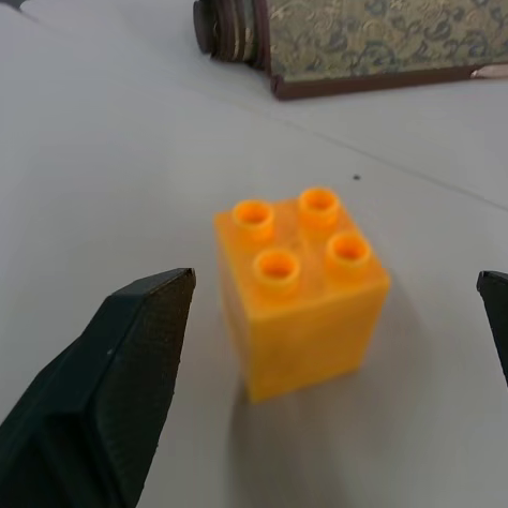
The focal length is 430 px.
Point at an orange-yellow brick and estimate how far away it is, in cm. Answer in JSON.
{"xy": [296, 294], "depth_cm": 9.5}
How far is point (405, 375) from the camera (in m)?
0.121
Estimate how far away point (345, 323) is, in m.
0.103
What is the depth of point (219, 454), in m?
0.104
